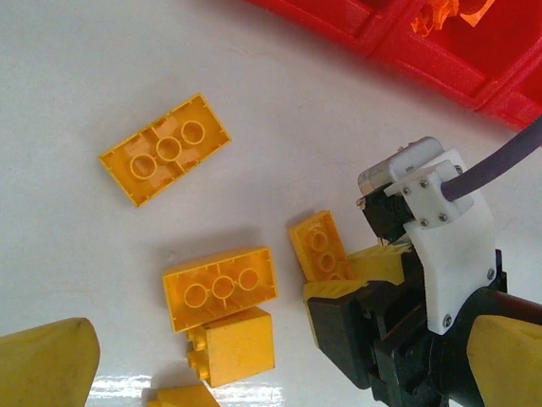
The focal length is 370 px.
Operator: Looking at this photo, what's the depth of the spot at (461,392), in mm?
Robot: 160 mm
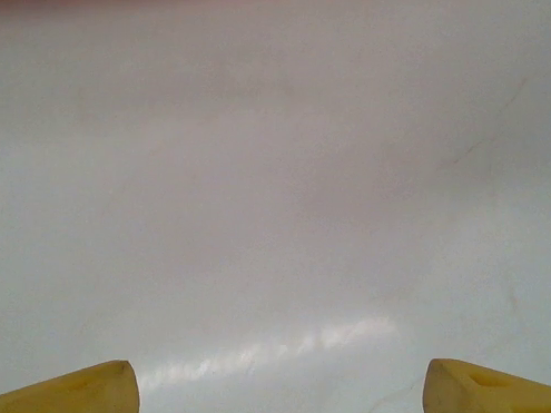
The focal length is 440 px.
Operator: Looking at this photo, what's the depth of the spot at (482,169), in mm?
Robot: 281 mm
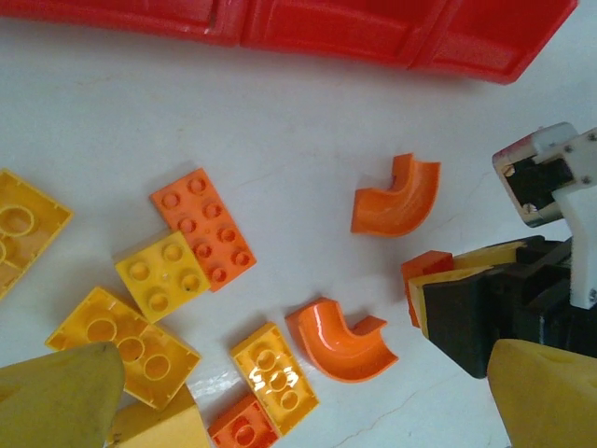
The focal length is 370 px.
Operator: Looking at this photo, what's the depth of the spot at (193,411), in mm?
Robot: 178 mm
